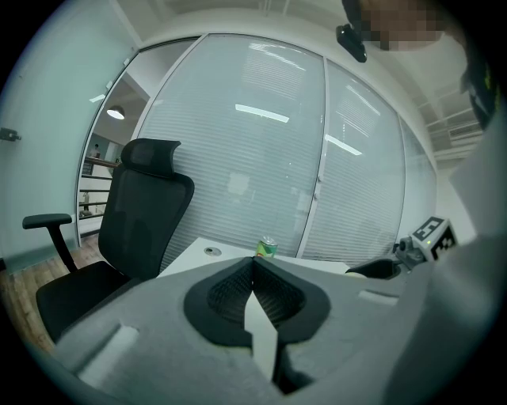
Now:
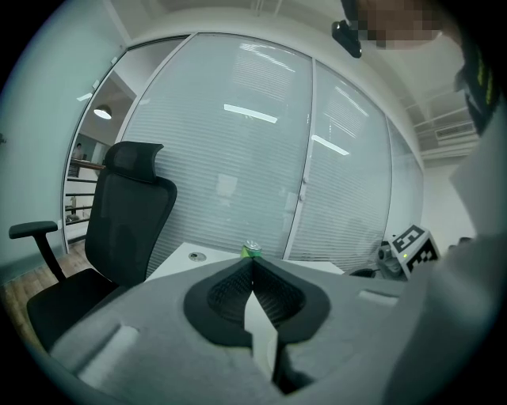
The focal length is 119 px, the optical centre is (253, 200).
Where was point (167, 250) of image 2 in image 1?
[182, 245]
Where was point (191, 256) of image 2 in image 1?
[206, 251]
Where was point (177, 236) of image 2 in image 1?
[191, 232]
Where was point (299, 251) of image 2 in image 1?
[312, 250]
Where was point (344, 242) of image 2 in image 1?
[356, 243]
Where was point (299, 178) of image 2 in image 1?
[313, 176]
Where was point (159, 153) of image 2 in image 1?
[176, 150]
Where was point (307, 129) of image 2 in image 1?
[321, 128]
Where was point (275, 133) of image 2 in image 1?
[288, 131]
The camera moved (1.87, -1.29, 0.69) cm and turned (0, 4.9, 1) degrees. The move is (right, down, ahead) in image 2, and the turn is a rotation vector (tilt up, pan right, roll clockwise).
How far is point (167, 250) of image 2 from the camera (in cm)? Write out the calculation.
Same point in image 1: (182, 245)
Lens distortion: too large to triangulate
Depth by eye ≈ 51.5 cm
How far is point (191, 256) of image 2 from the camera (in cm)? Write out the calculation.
Same point in image 1: (206, 251)
Lens distortion: too large to triangulate
Depth by eye ≈ 38.5 cm
